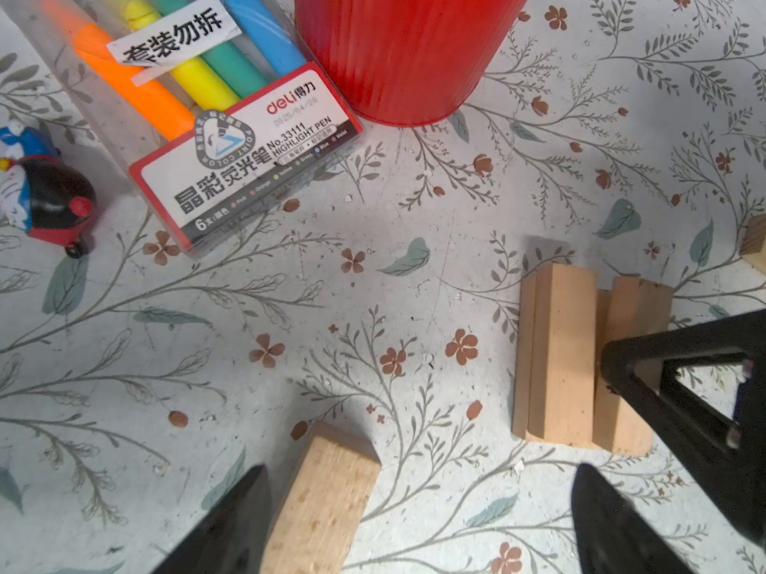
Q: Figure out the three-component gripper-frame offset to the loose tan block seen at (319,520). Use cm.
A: Left 3.7 centimetres / down 6.0 centimetres / forward 3.2 centimetres.
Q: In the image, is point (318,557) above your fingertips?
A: No.
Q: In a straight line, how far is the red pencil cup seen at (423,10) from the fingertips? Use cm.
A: 14.0 centimetres.
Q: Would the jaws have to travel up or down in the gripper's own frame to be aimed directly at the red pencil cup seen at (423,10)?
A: Up.
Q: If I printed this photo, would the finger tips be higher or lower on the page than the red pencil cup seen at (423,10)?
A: Lower.
